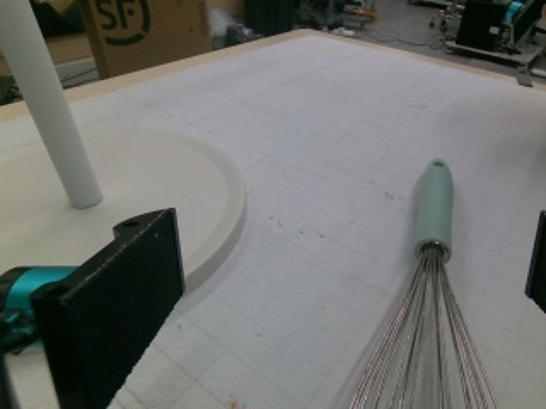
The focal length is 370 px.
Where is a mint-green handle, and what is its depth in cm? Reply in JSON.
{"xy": [434, 195], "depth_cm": 25.9}
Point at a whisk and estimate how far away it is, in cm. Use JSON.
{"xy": [403, 380], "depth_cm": 17.4}
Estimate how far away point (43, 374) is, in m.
0.16
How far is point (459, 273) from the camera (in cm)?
23.3
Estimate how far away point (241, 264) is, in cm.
22.5
